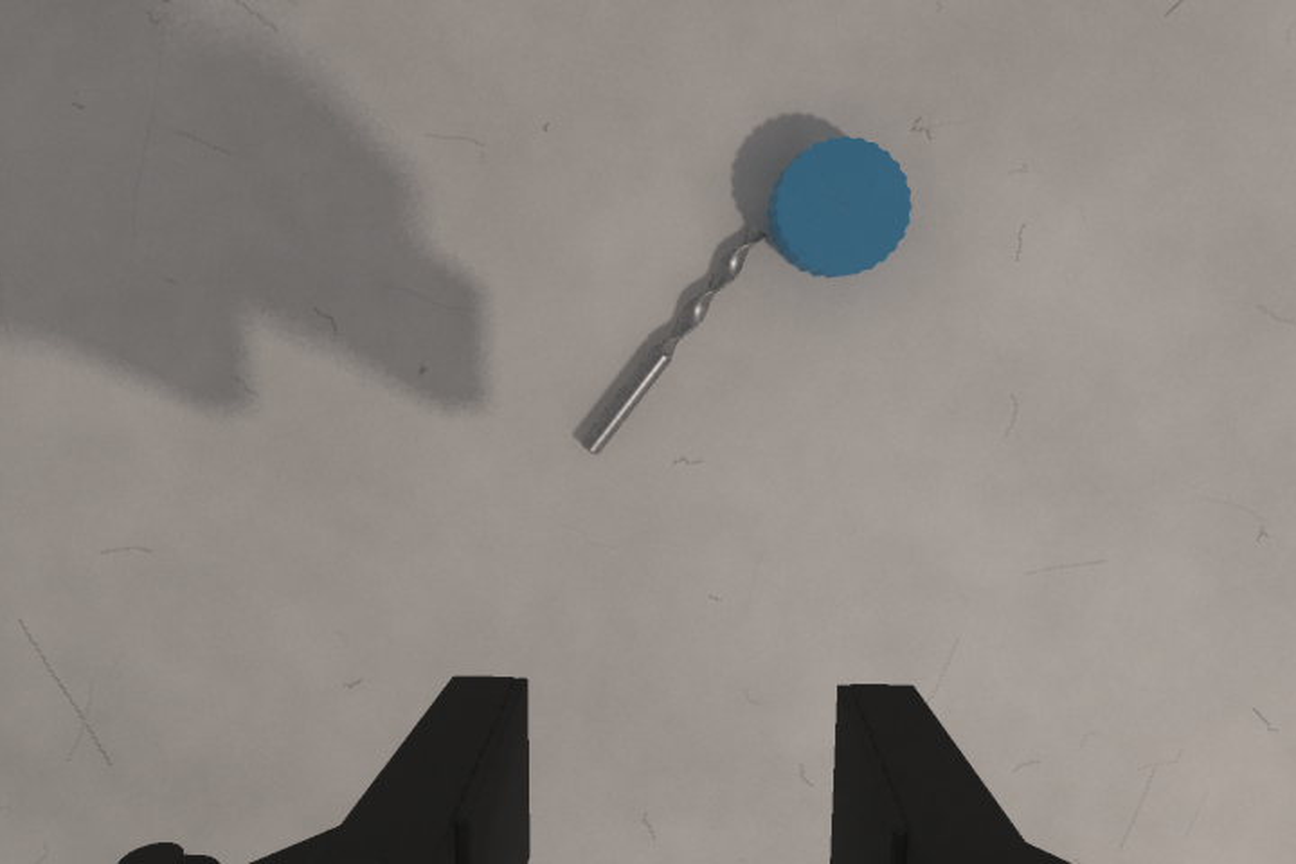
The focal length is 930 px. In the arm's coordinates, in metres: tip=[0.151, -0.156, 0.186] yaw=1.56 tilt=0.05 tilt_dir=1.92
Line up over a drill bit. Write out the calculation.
Drill bit: pixel (666, 348)
Where the gripper would land: (663, 544)
Gap right in the picture ~ 0.000 m
Gap up in the picture ~ 0.047 m
Picture right, in the arm's axes = (cos(yaw), sin(yaw)) = (cos(1.56), sin(1.56)) = (0.011, 1.000)
Picture up, in the arm's axes = (-sin(yaw), cos(yaw)) = (-1.000, 0.011)
Move = gap right * picture right + gap up * picture up = 0.000 * (0.011, 1.000) + 0.047 * (-1.000, 0.011) = (-0.047, 0.001) m
New position = tip + move = (0.151, -0.156) + (-0.047, 0.001) = (0.104, -0.155) m
Distance to move = sqrt((-0.047)**2 + 0.001**2) = 0.047 m
Lined up already (within 0.02 m)? 0.047 >= 0.02, so no
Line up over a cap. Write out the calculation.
Cap: pixel (839, 207)
Where the gripper would land: (663, 544)
Gap right in the picture ~ 0.036 m
Gap up in the picture ~ 0.077 m
Picture right, in the arm's axes = (cos(yaw), sin(yaw)) = (cos(1.56), sin(1.56)) = (0.011, 1.000)
Picture up, in the arm's axes = (-sin(yaw), cos(yaw)) = (-1.000, 0.011)
Move = gap right * picture right + gap up * picture up = 0.036 * (0.011, 1.000) + 0.077 * (-1.000, 0.011) = (-0.077, 0.037) m
New position = tip + move = (0.151, -0.156) + (-0.077, 0.037) = (0.074, -0.119) m
Distance to move = sqrt((-0.077)**2 + 0.037**2) = 0.085 m
Lined up already (within 0.02 m)? 0.085 >= 0.02, so no
